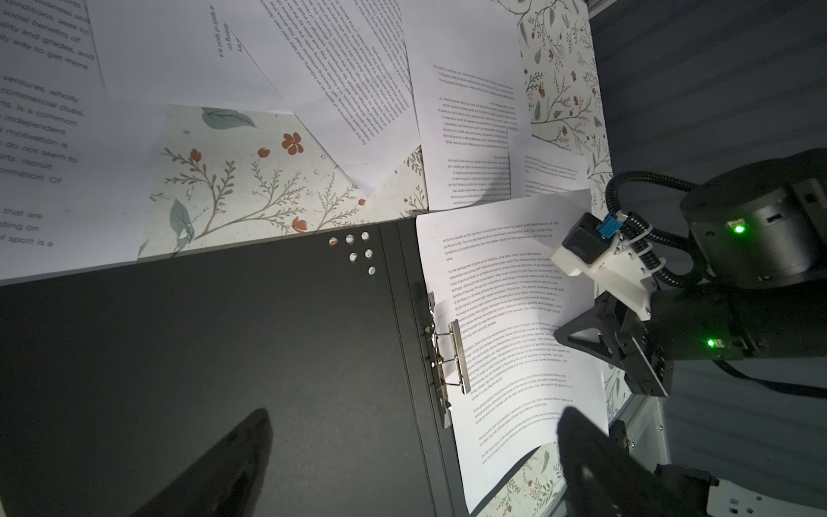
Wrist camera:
Determine the displacement, expressed in the gripper frame, that brings the fingertips to the sheet at (325, 49). Answer in centimeters.

Head 7.2 cm left, 12.7 cm up and 23.7 cm forward.

How far is the paper at (495, 281) from the end effector fingertips? Answer in centimeters.

I'd put it at 28.1 cm.

